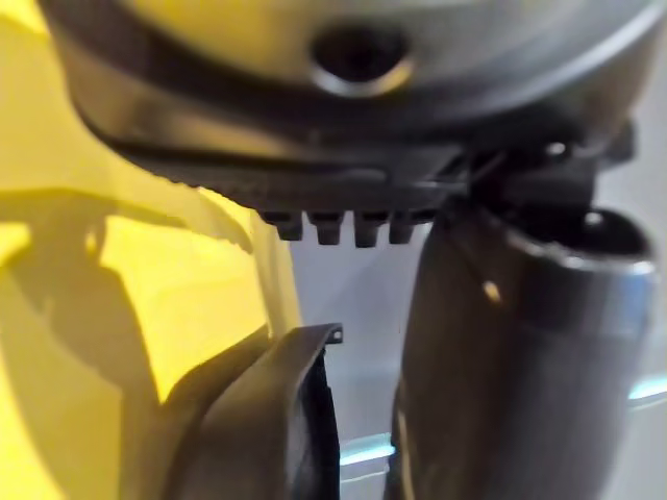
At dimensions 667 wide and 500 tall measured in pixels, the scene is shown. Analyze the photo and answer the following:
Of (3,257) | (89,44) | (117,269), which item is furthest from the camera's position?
(117,269)

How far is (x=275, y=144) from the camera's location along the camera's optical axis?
5.1 centimetres

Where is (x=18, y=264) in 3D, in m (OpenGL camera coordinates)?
(-0.069, 0.000, -0.065)

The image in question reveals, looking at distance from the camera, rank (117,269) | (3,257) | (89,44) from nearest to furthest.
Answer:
(89,44) → (3,257) → (117,269)

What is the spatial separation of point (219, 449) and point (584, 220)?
9.8 centimetres

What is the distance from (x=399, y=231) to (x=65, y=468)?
109 mm

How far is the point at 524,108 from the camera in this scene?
0.155 ft

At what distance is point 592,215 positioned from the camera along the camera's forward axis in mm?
61

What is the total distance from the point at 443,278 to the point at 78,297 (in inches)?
3.38

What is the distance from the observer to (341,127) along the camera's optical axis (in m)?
0.049

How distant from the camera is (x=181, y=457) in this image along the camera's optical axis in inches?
3.43

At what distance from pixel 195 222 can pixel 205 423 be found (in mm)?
88

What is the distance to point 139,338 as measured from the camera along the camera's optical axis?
89 mm

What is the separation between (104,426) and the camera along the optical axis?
0.244 ft

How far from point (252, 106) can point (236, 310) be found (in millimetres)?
119

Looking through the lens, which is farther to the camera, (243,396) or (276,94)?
(243,396)

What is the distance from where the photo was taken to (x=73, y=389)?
0.231 feet

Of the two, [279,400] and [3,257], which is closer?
[3,257]

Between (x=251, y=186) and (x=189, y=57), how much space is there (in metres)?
0.026

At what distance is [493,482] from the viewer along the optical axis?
0.060 metres

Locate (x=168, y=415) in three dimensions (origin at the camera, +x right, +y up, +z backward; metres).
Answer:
(-0.053, -0.044, -0.091)

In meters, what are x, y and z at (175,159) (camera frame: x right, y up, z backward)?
(-0.031, 0.019, -0.055)
